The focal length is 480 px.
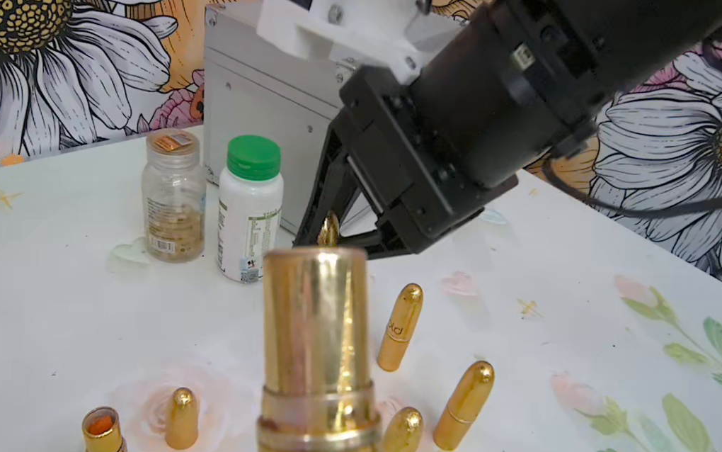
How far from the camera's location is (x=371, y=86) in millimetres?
196

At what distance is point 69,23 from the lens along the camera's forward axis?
1.566 ft

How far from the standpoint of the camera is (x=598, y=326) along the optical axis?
46.7 cm

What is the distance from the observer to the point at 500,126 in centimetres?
18.4

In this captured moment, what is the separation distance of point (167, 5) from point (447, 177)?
0.479 meters

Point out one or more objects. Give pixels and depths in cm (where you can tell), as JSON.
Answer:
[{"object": "amber bottle", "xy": [174, 204], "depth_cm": 37.4}, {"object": "cap", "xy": [330, 231]}, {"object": "green-capped bottle", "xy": [248, 211], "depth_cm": 36.1}]

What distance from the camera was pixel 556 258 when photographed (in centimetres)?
54.4

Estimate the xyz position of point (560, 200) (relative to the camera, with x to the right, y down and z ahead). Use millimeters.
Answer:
(261, -28, 658)

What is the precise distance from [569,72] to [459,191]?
0.054 metres

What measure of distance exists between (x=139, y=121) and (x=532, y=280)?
490mm

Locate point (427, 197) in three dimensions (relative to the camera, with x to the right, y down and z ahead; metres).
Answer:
(0.025, -0.010, 0.192)

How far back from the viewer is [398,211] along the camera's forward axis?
0.662ft

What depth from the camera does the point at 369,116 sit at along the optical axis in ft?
0.650

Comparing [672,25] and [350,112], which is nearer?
[672,25]

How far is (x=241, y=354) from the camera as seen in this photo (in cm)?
34.3

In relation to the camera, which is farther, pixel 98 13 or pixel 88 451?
pixel 98 13

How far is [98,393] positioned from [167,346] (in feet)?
0.178

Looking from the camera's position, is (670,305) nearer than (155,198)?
No
